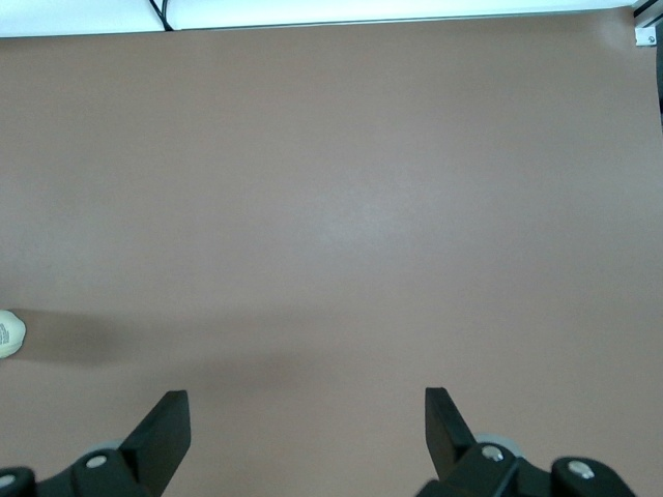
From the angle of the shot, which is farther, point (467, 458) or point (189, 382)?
point (189, 382)

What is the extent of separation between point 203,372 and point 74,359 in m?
0.194

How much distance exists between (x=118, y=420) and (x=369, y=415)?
0.380 metres

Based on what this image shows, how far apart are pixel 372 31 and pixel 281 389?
1.898ft

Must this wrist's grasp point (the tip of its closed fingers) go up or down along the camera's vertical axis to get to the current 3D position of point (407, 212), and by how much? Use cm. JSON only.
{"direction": "up", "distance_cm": 11.8}

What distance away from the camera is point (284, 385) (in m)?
0.613

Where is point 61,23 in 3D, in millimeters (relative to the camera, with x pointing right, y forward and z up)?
(-408, 595, 340)

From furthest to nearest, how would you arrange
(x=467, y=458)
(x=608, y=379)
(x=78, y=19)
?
(x=608, y=379) > (x=78, y=19) > (x=467, y=458)

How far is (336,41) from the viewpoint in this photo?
0.627 meters

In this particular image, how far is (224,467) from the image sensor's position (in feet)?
1.986

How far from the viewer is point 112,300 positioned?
601 mm

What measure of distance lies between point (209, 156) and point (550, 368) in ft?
2.072

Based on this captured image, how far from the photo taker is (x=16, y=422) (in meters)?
0.590

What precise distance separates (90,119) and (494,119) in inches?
24.76

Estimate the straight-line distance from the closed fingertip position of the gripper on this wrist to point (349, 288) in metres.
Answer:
0.459

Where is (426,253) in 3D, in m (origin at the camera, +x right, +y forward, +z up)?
(0.144, 0.629, -0.005)

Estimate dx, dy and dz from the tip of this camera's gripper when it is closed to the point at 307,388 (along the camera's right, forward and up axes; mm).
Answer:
(-30, 451, -153)

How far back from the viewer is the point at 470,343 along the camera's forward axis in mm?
630

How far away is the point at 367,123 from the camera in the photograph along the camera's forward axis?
62.7 centimetres

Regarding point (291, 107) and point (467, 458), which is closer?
point (467, 458)

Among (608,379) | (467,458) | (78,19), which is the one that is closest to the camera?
(467,458)

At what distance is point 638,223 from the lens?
64.8 cm

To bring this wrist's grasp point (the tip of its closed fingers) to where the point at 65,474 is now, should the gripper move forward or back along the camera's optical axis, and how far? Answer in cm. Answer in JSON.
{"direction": "back", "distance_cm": 6.3}

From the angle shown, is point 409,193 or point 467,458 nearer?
point 467,458

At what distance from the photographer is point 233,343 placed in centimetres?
61.0

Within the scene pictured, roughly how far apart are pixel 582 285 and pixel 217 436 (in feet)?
2.044

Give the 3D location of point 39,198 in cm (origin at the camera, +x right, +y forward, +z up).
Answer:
(-44.3, 59.8, 7.8)
